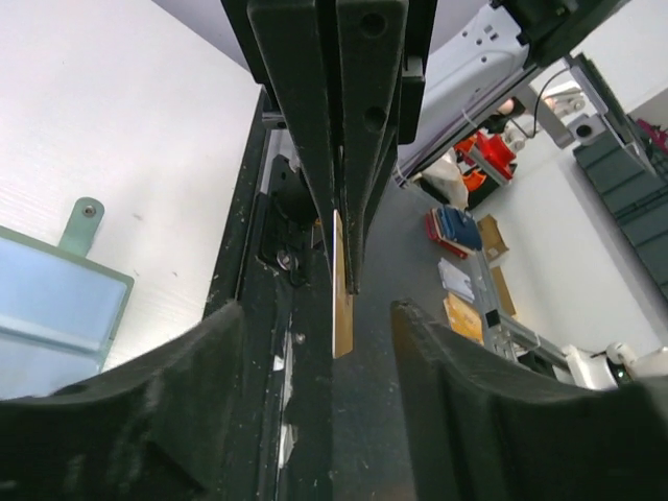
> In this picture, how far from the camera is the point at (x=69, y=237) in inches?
13.3 in
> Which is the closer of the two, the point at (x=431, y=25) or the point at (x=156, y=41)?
the point at (x=431, y=25)
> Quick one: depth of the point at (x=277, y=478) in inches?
13.9 in
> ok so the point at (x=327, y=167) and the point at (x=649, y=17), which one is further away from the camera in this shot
the point at (x=649, y=17)
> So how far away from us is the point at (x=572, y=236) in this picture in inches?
93.9 in
